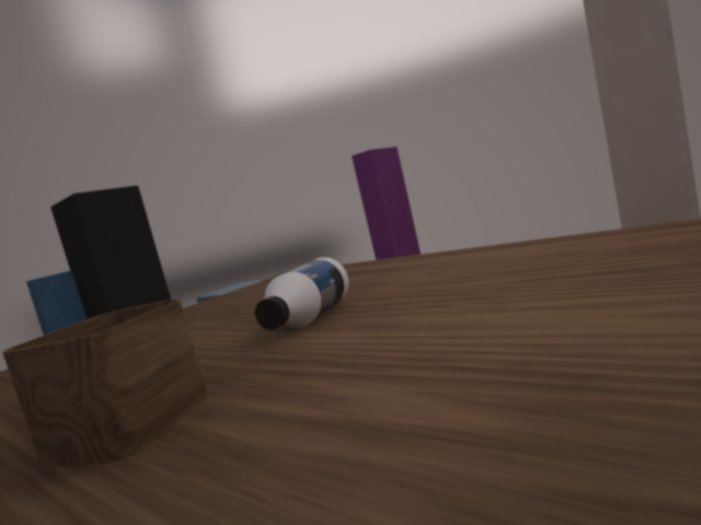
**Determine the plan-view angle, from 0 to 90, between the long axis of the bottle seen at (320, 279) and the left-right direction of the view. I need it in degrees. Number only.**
70

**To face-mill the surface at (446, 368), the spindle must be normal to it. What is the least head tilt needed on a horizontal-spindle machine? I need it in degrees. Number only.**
90

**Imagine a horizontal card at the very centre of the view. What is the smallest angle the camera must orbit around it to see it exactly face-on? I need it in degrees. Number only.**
83

